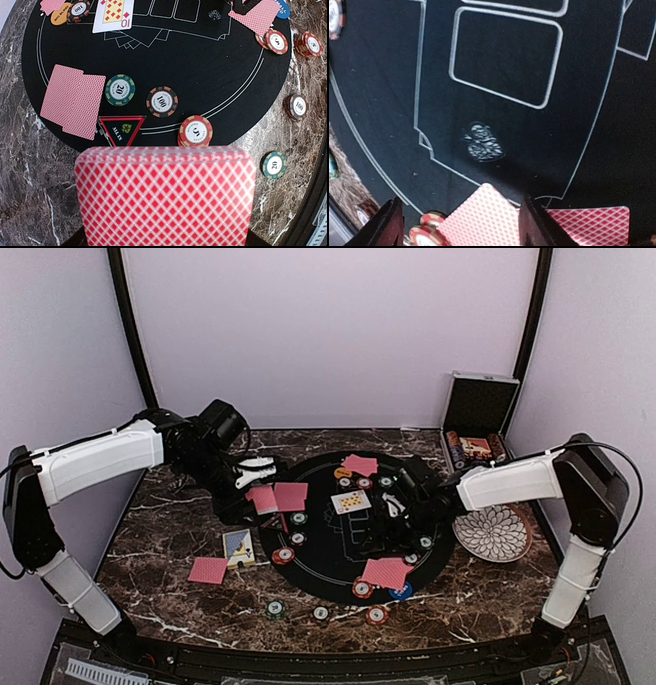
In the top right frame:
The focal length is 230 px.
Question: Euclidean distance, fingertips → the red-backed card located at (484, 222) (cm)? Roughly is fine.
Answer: approx. 3 cm

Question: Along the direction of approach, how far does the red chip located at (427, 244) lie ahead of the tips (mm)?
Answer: approx. 19 mm

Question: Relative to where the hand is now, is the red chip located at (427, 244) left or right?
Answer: left

